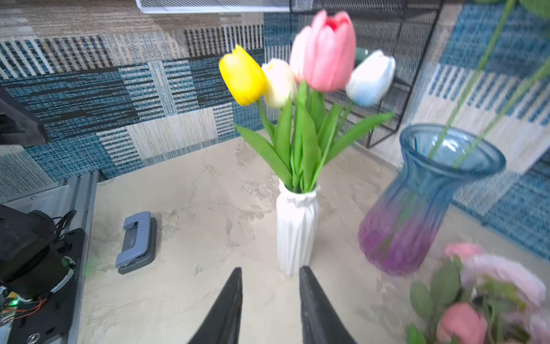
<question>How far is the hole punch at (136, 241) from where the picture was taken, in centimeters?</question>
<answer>I'd estimate 36.1 centimeters.</answer>
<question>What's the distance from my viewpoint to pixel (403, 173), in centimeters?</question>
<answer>Looks like 26.9 centimeters.</answer>
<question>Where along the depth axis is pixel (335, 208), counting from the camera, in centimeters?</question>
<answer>45.0 centimeters from the camera.</answer>
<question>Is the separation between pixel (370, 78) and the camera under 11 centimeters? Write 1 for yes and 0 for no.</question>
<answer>0</answer>
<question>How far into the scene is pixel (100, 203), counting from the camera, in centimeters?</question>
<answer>Around 47.4 centimeters.</answer>
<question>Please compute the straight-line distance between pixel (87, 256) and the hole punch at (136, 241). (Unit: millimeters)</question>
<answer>~109 millimeters</answer>
